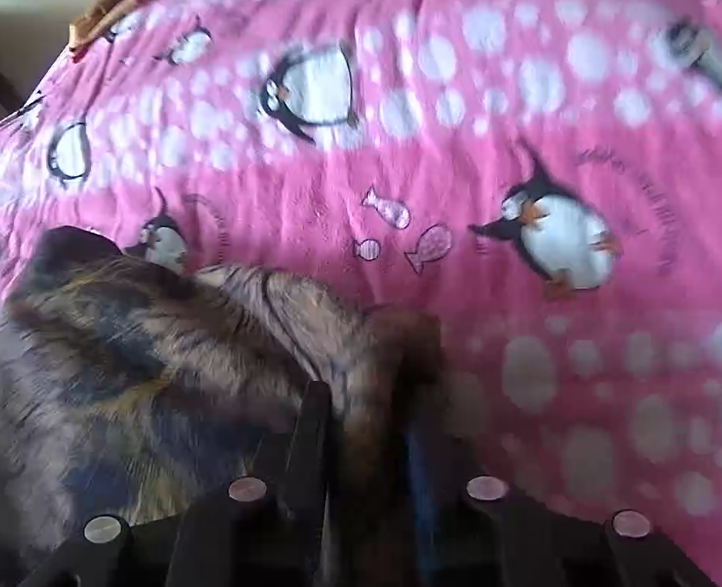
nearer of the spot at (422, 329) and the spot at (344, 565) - the spot at (344, 565)
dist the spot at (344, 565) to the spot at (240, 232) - 6 inches
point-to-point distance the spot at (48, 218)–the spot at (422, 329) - 11 inches
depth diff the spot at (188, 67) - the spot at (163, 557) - 7 inches
